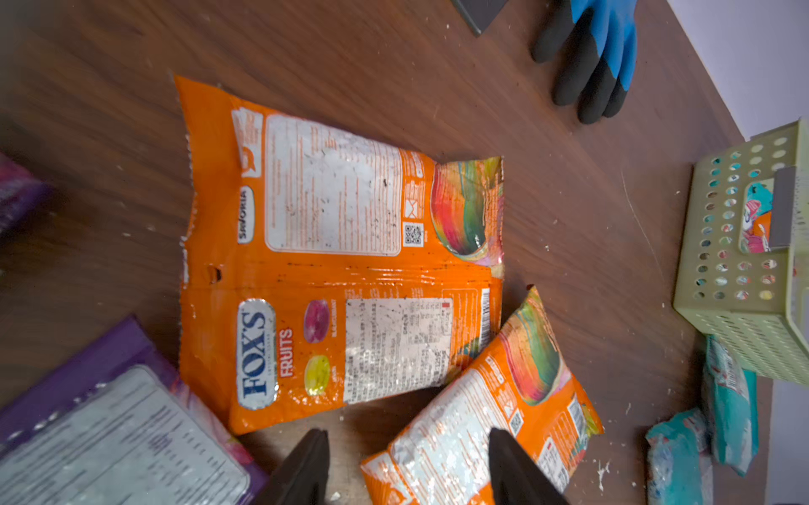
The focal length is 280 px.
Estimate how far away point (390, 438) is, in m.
0.16
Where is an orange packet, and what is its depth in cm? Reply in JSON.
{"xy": [341, 297], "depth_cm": 13.5}
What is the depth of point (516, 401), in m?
0.17
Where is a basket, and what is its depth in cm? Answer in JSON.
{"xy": [740, 291], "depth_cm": 27.8}
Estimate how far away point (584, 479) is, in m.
0.24
